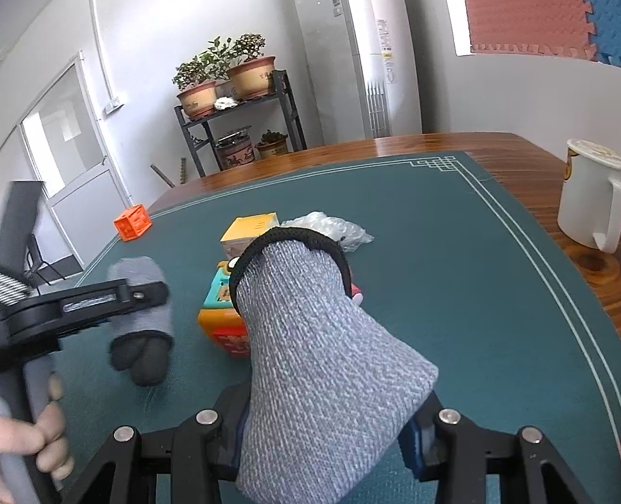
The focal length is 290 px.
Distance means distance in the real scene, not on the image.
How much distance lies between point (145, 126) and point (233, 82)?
893 millimetres

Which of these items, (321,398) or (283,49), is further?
(283,49)

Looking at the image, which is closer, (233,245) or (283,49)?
(233,245)

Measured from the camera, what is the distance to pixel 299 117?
1.646m

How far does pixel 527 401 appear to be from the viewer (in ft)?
0.399

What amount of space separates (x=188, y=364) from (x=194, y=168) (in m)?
1.974

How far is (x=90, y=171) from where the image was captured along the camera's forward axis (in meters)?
1.895

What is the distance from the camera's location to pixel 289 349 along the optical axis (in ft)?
0.271

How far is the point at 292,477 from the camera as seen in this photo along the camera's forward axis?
0.194 ft

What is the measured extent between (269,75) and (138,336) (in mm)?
1458

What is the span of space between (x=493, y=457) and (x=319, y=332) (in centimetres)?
6.5

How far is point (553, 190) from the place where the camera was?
0.316 metres

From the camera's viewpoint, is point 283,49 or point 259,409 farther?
point 283,49

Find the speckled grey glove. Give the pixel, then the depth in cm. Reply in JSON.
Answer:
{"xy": [329, 356], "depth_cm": 7.9}

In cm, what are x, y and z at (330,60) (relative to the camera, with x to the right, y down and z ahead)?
(8.1, -90.5, 115.5)

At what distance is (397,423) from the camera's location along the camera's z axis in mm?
65

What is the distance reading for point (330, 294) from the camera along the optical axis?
99 millimetres

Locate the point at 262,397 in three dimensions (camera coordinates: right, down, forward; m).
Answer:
(-0.015, 0.042, 0.077)

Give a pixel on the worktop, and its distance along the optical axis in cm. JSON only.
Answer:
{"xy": [452, 266], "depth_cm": 23.7}
